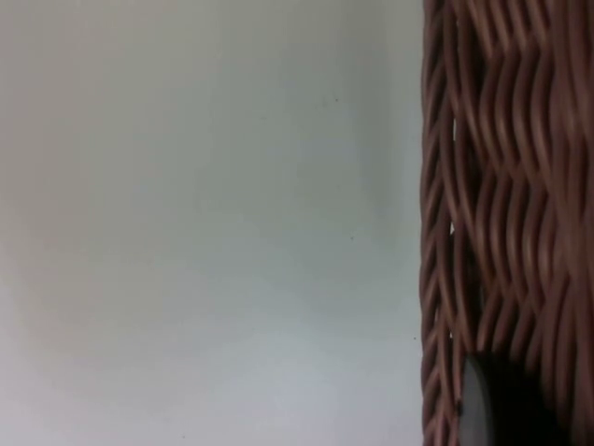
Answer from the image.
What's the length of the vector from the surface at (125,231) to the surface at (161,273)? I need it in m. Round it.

0.03 metres

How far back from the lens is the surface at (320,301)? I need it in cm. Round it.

34 centimetres

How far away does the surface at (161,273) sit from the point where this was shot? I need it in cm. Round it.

31 centimetres

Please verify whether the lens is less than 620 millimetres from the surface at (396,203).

yes

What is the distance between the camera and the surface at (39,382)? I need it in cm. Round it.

29 centimetres

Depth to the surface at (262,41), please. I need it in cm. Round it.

32 centimetres

